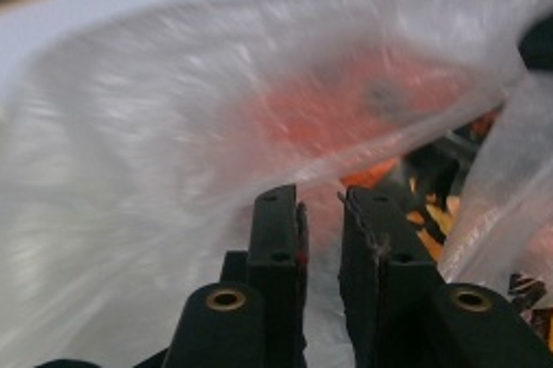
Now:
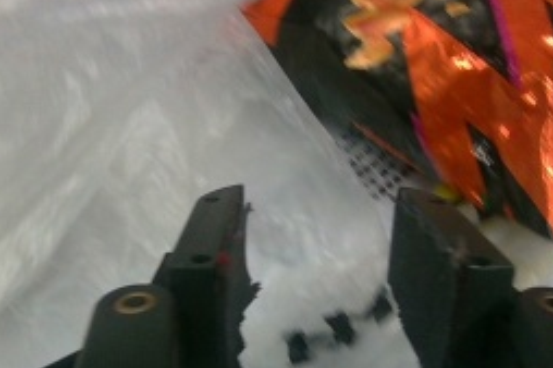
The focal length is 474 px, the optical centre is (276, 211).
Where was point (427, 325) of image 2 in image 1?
on the gripper
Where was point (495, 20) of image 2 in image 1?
moved
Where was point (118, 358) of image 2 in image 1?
on the gripper
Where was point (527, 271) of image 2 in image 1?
out of view
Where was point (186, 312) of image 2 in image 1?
on the gripper
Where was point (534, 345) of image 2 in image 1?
on the gripper
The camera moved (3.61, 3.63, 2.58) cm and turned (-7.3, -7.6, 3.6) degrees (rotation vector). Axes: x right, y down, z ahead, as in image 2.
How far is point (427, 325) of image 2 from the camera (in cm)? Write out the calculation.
Same point in image 1: it moves with the camera, so can't triangulate
Depth by eye ≈ 8.6 cm
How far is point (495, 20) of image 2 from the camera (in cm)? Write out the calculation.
Same point in image 1: it moved, so can't triangulate
Depth by eye ≈ 14.7 cm
